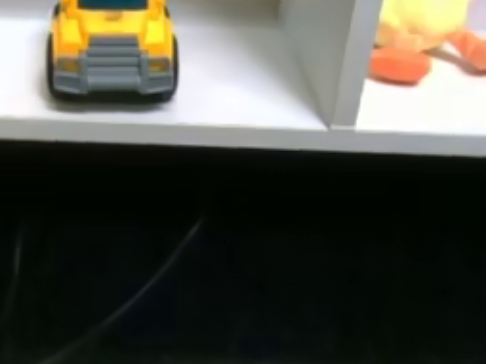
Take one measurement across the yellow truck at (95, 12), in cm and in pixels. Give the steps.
Real span ≈ 5.4 cm
Opposite edges: (55, 12), (169, 14)
Span in pixels = sqrt((169 - 55)^2 + (14 - 12)^2) = 114 px
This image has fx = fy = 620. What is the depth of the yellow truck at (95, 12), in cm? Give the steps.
Depth = focal length * real span / span in pixels = 620 * 5.4 / 114 = 29.4 cm
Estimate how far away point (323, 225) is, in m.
0.391
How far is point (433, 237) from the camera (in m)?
0.384
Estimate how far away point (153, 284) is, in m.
0.341
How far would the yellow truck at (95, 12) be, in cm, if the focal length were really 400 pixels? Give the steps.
Depth = focal length * real span / span in pixels = 400 * 5.4 / 114 = 18.9 cm
